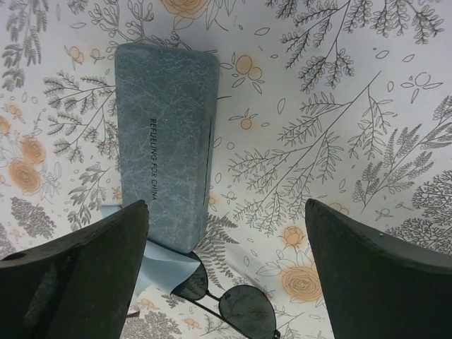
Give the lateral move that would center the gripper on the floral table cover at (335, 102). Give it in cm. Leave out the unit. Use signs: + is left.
-7.5
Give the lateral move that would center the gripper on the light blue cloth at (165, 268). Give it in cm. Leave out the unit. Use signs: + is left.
5.3
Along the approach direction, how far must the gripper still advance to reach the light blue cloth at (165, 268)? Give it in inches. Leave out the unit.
0.4
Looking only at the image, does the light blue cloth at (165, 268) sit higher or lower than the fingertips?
lower
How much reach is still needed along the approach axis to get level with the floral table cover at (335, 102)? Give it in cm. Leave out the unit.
7.7
